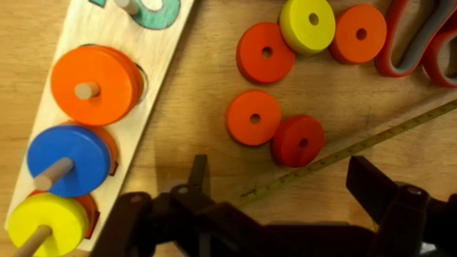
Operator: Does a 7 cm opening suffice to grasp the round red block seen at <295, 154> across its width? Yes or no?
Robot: yes
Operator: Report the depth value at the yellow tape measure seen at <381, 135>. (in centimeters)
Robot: 18.4 cm
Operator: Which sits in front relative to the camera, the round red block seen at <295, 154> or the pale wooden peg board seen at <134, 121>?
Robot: the pale wooden peg board
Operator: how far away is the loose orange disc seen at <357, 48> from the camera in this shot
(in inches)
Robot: 6.6 in
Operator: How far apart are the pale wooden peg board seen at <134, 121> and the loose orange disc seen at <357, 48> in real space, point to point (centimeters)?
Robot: 14.5 cm
